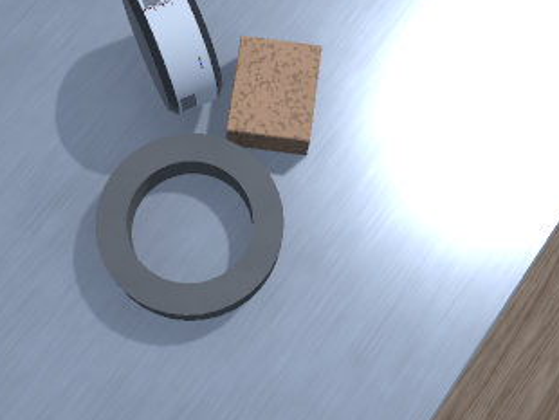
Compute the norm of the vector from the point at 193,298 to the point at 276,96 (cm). 13.6 centimeters
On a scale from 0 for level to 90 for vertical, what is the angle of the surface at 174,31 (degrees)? 22 degrees
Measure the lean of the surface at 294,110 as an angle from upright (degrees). 90 degrees
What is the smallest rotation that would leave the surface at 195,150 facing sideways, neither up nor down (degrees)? 90 degrees
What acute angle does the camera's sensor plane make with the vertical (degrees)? 74 degrees
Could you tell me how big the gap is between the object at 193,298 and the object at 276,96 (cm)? 0.5 centimeters
